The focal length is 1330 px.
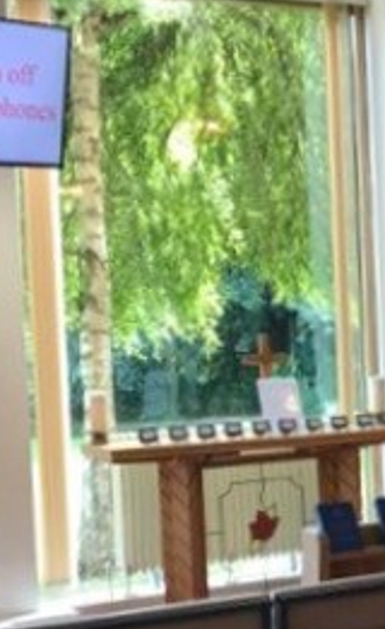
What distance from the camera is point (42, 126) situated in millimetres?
5601

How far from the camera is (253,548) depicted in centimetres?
666

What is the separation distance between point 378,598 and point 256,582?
3.24 metres

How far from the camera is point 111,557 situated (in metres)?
6.43

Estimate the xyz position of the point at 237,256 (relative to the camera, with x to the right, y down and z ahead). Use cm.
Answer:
(23, -29, 690)

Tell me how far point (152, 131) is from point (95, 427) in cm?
178

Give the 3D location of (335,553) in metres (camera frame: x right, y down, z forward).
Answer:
(0.48, 0.80, 4.43)

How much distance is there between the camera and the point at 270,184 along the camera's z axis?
7032 millimetres

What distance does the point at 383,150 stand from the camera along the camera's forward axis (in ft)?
23.5

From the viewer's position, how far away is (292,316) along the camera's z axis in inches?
278

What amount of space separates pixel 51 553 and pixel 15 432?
2.28 ft

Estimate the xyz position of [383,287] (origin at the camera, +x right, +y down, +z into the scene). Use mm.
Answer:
(1018, -139, 7124)

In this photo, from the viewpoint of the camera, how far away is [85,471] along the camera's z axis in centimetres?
646

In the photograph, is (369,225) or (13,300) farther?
(369,225)

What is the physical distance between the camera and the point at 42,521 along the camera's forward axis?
20.7 ft

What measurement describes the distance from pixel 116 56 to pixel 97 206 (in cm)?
76

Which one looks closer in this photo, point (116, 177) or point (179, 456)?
point (179, 456)

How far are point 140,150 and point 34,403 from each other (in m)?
1.39

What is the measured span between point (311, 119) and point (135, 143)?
1030mm

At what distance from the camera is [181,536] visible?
551 cm

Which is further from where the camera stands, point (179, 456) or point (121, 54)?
point (121, 54)
